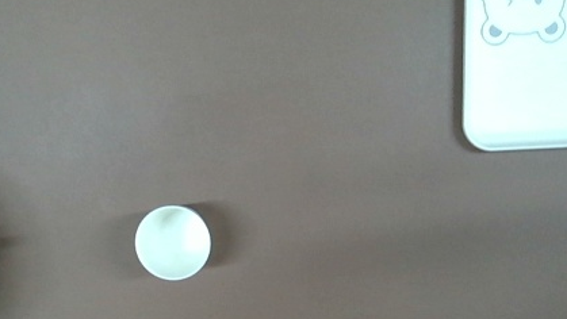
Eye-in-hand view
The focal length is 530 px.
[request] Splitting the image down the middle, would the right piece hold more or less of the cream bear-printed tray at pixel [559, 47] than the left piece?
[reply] More.
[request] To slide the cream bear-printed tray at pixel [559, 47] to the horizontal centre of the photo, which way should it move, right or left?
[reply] Left.
